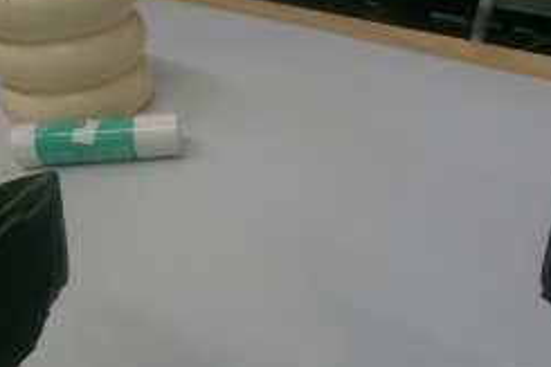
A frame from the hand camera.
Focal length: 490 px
Measured from the camera, the green glue stick is 28.2 centimetres away.
The green glue stick measures 2.3 centimetres across.
The longest side of the green glue stick is approximately 9.6 centimetres.
